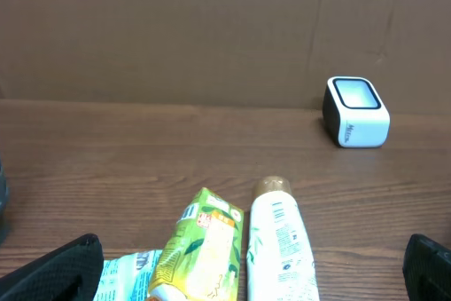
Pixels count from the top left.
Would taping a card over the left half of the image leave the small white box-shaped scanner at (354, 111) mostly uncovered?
yes

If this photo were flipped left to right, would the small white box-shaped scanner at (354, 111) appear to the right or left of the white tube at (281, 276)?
left

